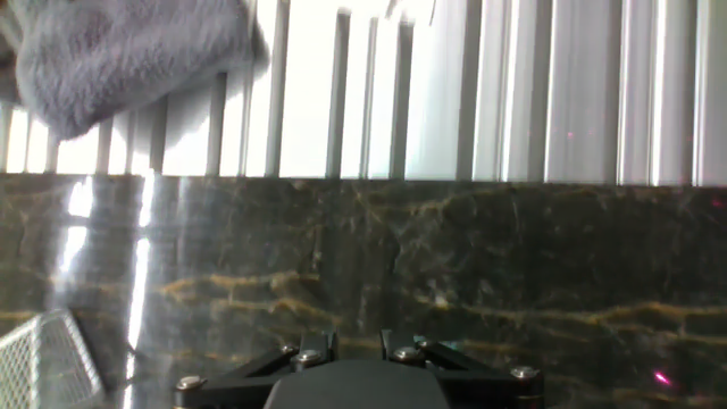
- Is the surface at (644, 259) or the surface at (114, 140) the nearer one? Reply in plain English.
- I'd say the surface at (644, 259).
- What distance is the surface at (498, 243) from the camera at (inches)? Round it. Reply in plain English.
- Approximately 12 inches.
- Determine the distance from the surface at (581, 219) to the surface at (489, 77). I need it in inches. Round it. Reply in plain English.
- Approximately 4 inches.
